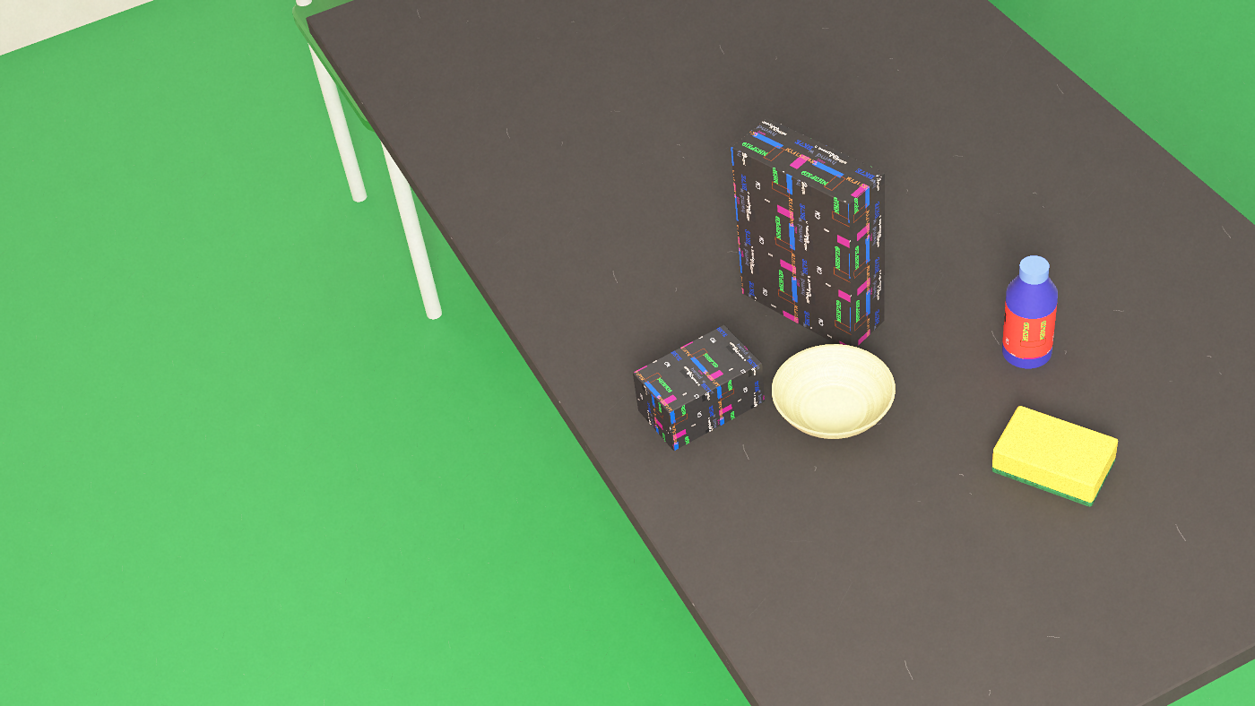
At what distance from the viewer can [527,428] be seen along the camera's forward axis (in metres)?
2.96

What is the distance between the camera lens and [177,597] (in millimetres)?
2792

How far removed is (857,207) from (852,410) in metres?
0.23

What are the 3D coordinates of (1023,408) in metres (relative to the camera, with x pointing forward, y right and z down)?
(1.820, 0.410, 0.058)

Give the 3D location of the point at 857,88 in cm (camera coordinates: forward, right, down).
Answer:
(226.5, 29.7, -34.2)

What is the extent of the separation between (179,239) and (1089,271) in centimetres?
197.3

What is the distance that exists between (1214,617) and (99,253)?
237.3 centimetres

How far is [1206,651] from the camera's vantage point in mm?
1640

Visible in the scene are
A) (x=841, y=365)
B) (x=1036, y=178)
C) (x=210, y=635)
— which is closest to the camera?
(x=841, y=365)

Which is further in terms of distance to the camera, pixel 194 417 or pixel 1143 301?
pixel 194 417

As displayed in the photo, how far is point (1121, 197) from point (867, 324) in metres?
0.38

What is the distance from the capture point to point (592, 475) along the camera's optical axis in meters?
2.88

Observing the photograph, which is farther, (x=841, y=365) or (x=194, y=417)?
(x=194, y=417)

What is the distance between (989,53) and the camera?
7.501ft

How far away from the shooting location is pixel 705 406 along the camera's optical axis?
6.092 feet

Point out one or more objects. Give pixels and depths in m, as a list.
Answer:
- box (699, 387): 1.850 m
- bottle (1030, 315): 1.846 m

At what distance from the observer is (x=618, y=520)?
280.7 centimetres

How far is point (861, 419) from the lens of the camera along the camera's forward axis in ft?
6.14
